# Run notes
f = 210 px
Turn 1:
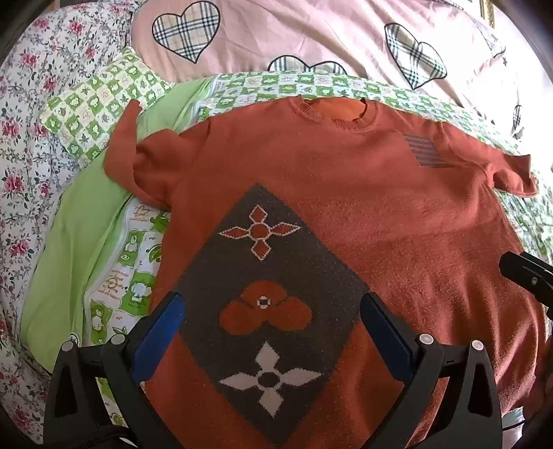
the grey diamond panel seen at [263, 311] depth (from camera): 16.3 centimeters
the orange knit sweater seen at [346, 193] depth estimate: 23.1 centimeters
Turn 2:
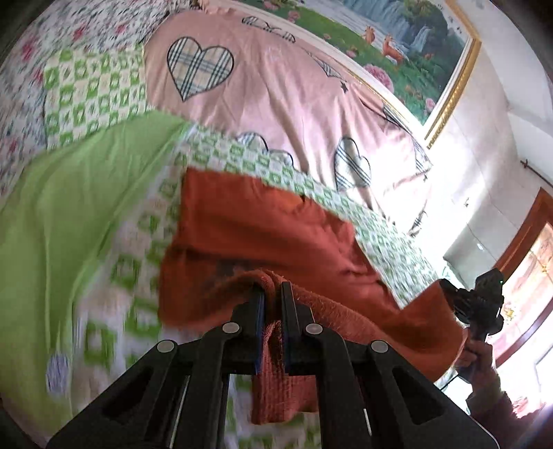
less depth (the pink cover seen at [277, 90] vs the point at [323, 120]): the pink cover seen at [277, 90]
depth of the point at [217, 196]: 40.0 centimeters
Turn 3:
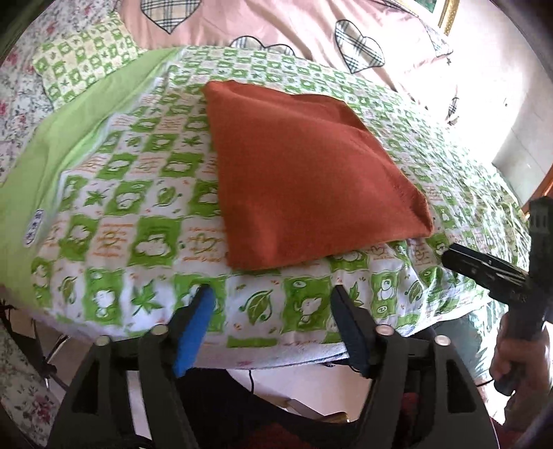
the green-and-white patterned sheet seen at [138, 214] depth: 16.0 centimeters
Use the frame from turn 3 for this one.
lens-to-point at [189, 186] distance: 19.0 centimeters
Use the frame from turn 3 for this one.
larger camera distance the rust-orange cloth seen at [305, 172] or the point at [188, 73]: the point at [188, 73]
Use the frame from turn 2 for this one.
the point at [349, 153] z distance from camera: 66.5 centimeters
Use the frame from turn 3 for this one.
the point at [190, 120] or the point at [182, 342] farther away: the point at [190, 120]
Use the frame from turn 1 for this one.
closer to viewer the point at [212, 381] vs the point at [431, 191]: the point at [212, 381]
